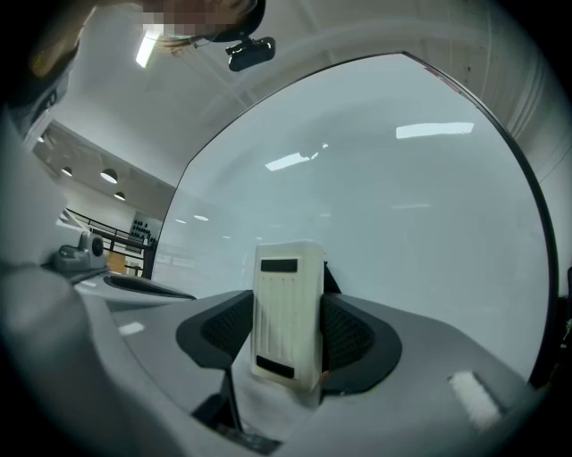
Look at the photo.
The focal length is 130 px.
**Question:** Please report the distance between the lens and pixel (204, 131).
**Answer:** 2473 millimetres

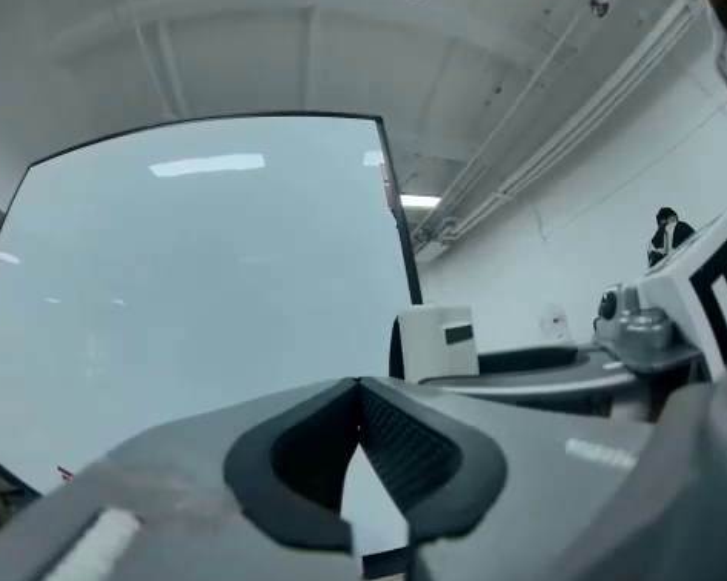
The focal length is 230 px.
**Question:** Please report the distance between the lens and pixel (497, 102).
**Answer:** 2303 millimetres

